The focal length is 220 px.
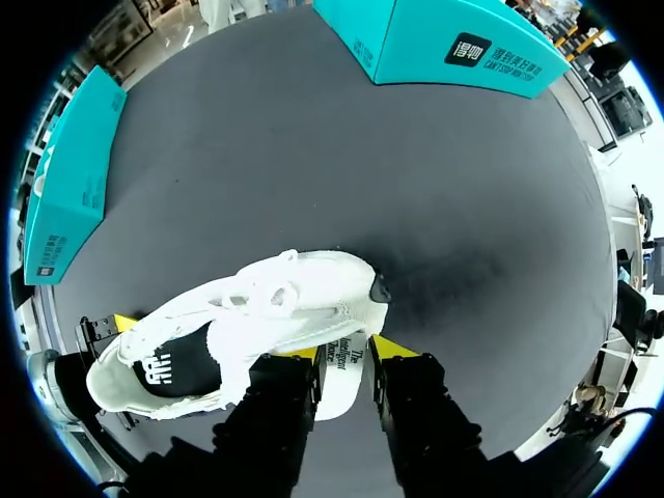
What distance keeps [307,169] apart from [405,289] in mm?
139

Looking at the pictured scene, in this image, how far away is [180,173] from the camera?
0.567ft

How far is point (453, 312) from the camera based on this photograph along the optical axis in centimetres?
19.1

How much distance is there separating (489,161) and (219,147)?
0.995 feet

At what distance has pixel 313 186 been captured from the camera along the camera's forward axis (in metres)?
0.184

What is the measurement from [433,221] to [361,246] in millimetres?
73

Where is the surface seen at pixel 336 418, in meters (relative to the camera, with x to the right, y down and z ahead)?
(-0.012, 0.167, 0.177)

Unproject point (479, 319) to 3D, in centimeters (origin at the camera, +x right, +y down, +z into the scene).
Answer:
(13.9, 6.7, 19.4)

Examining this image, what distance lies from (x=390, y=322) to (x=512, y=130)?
0.317m

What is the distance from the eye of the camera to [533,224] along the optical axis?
8.13 inches

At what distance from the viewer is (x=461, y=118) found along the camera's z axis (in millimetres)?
202

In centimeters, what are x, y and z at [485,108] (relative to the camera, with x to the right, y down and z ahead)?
(19.2, -20.6, 20.8)

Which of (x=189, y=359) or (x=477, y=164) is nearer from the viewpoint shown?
(x=189, y=359)

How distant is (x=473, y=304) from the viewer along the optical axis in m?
0.194

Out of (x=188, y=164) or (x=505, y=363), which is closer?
(x=188, y=164)

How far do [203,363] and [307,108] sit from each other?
28.3 centimetres

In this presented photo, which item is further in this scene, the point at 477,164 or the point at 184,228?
the point at 477,164

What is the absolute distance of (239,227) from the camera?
0.582 ft

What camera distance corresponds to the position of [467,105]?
0.205m

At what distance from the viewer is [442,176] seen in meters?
0.195

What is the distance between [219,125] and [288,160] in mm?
104
